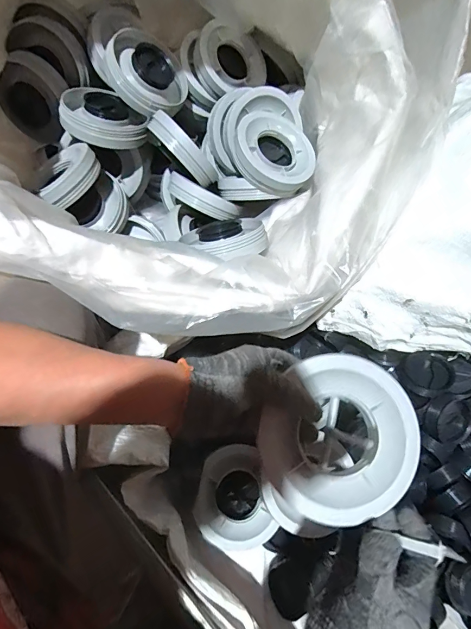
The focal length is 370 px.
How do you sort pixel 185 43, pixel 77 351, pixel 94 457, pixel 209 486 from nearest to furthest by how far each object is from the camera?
pixel 77 351 < pixel 94 457 < pixel 209 486 < pixel 185 43

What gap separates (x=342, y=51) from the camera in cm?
53.1

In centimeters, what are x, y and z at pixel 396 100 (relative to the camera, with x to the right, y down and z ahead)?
(20.5, -27.2, 47.2)

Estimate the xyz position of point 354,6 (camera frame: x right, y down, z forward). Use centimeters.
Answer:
(16.1, -41.7, 50.2)

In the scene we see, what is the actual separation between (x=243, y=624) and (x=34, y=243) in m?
0.481

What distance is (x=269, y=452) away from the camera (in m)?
0.307

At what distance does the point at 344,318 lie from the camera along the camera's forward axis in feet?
1.766

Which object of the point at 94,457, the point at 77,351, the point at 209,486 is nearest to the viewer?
the point at 77,351

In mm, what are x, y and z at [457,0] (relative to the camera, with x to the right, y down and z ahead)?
(274, -388, 457)

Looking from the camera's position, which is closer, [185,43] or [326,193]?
[326,193]

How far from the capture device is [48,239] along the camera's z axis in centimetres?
35.4

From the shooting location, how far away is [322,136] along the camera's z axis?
0.623 m

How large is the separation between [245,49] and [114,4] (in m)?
0.219

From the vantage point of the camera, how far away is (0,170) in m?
0.423

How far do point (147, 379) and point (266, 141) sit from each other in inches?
17.74

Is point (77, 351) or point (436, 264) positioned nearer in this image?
point (77, 351)

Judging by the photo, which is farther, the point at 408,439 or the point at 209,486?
the point at 209,486

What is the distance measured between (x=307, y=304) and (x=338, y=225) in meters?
0.105

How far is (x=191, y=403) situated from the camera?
296mm

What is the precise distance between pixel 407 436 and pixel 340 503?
8.0cm

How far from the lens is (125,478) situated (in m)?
0.480

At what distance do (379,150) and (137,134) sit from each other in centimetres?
36.6

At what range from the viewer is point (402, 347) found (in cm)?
52.2
